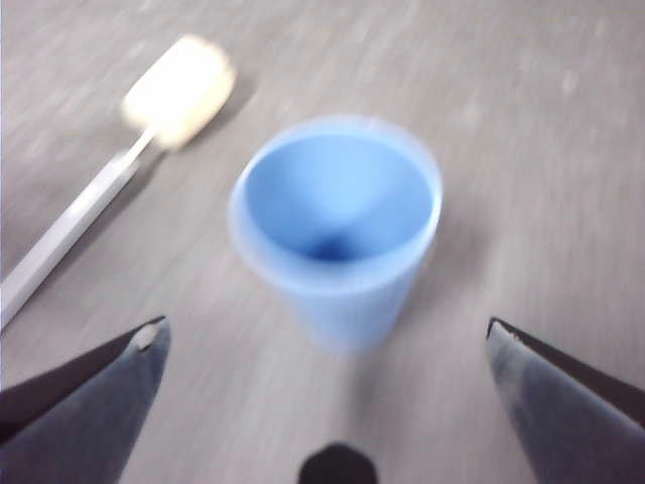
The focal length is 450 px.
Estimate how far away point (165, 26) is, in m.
0.449
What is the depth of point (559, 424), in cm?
9.9
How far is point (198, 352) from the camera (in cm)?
26.0
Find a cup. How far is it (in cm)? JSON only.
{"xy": [335, 206], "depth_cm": 22.2}
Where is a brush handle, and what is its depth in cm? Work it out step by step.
Position in the image: (61, 236)
Opposite edges: (59, 215), (82, 234)
Apparent size = √((82 − 59)² + (234 − 215)²) = 30 px
Physical size ≈ 2.1 cm
Depth = focal length × physical size / apparent size = 450 × 2.1 / 30 = 31.5 cm
